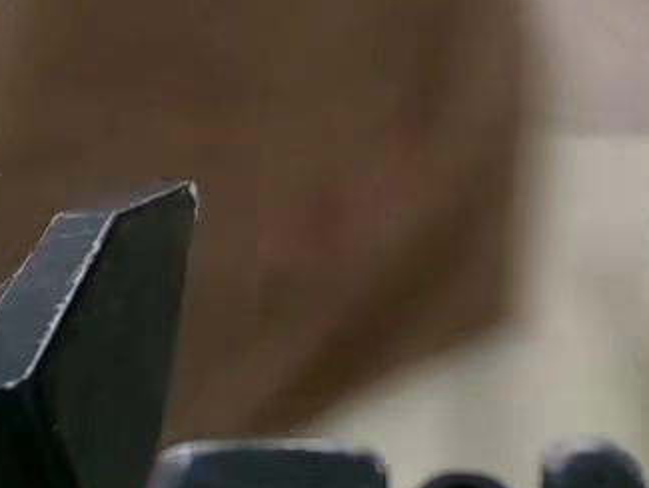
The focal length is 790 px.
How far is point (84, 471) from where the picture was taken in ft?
0.22

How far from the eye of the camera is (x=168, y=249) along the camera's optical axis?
0.09 m

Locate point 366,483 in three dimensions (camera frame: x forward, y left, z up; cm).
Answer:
(5.5, -0.3, -1.6)

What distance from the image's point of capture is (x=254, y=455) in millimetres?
56

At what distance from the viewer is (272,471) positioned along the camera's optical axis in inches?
2.18

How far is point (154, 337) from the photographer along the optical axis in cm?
8.4

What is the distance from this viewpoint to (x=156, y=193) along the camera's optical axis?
93 millimetres

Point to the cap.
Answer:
(166, 77)

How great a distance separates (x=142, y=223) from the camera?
0.08 m

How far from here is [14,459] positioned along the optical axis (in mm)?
64

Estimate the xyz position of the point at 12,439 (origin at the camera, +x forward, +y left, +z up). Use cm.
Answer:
(6.3, 2.4, -1.5)
